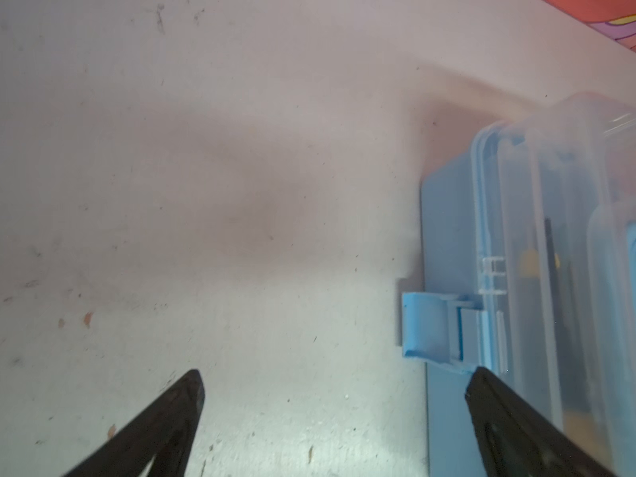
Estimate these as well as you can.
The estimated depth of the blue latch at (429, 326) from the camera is 202 mm.
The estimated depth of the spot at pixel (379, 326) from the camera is 215 mm.
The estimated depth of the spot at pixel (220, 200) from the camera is 196 mm.
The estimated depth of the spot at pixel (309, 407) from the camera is 192 mm.
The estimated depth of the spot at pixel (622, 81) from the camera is 362 mm.
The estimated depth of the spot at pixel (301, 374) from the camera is 194 mm.
